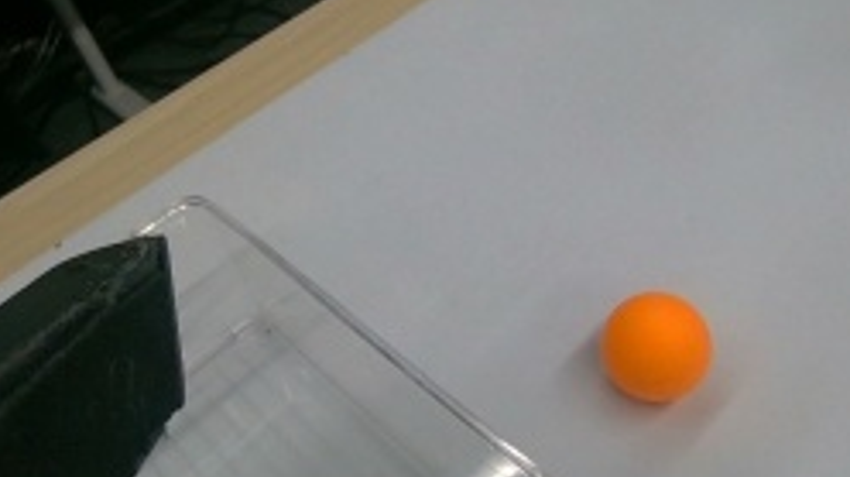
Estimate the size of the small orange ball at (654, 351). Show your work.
Physical span ≈ 4.0 cm
Edges: (654, 293), (654, 406)
Apparent span = 406 − 293 = 113 px
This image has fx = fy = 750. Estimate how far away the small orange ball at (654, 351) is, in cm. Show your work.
Distance from the camera = focal length × physical span ÷ apparent span = 750 × 4.0 ÷ 113 = 26.5 cm
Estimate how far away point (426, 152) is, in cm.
39.5
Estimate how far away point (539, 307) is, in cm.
31.9
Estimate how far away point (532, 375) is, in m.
0.30
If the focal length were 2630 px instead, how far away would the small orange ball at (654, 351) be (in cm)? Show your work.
Distance from the camera = focal length × physical span ÷ apparent span = 2630 × 4.0 ÷ 113 = 93.1 cm
